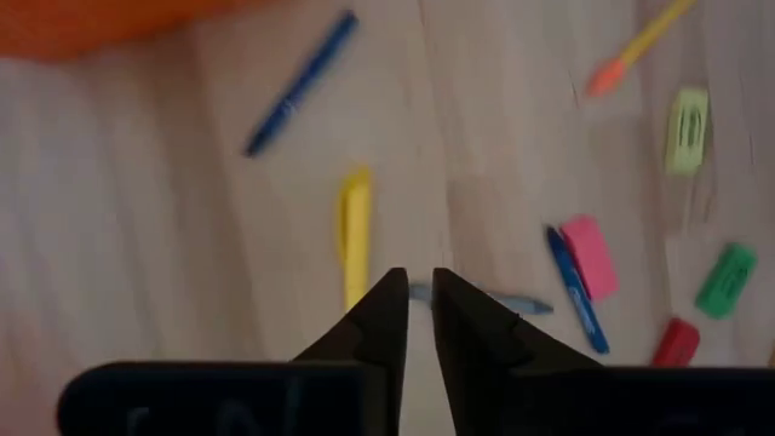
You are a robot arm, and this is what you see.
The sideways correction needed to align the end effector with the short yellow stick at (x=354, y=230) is 2.9 centimetres left.
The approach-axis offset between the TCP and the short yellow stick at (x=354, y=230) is 9.1 centimetres.
